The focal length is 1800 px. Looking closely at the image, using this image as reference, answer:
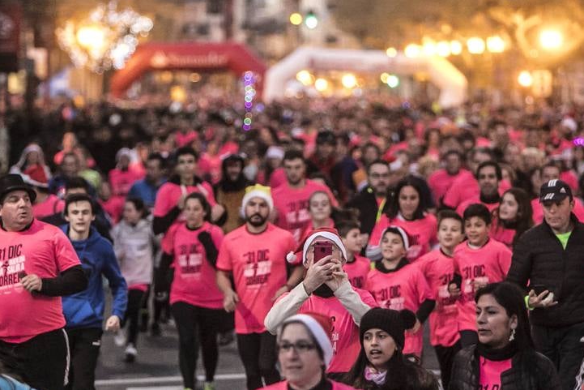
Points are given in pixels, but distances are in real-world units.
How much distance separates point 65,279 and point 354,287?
1.68 metres

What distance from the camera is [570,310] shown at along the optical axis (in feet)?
36.1

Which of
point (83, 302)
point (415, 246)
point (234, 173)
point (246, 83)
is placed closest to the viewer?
point (83, 302)

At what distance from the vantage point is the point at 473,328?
1184 centimetres

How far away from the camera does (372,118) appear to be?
48.0m

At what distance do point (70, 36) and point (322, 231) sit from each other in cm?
6448

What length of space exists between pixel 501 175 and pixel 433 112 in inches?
1561

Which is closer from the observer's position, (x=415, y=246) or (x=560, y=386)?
(x=560, y=386)

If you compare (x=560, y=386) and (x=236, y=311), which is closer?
(x=560, y=386)

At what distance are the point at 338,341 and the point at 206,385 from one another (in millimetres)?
4662

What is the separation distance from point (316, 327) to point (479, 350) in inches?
54.7

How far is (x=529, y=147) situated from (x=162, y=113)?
113ft

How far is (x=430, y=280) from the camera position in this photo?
12079 millimetres

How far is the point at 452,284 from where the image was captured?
39.2 ft

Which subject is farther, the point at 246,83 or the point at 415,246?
the point at 246,83

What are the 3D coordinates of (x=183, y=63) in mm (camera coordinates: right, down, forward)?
(-3627, -4383, 60445)

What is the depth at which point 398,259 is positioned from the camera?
11.5 meters

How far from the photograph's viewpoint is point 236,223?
18251 mm

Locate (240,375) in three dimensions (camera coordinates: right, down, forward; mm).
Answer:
(-458, 1613, 16150)

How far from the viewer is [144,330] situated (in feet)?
63.5

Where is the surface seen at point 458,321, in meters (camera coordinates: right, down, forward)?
(1.11, 0.85, 12.09)

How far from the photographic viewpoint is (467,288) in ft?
39.3

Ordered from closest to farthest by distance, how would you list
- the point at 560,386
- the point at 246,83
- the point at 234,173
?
1. the point at 560,386
2. the point at 234,173
3. the point at 246,83
